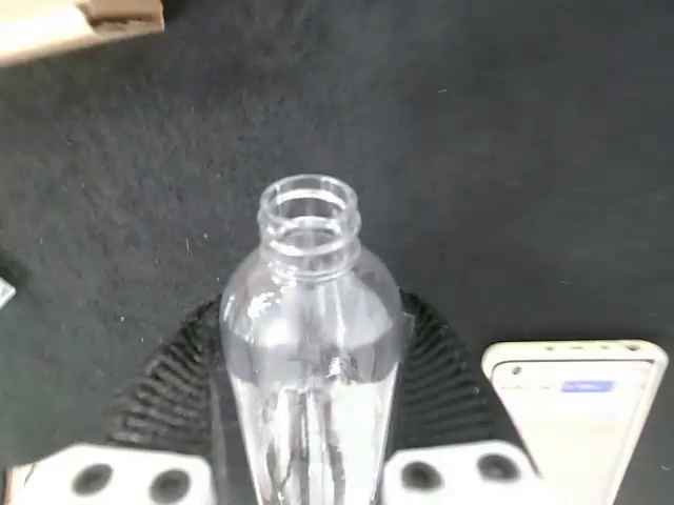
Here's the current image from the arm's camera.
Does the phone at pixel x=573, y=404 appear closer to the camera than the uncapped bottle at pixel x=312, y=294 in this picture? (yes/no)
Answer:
no
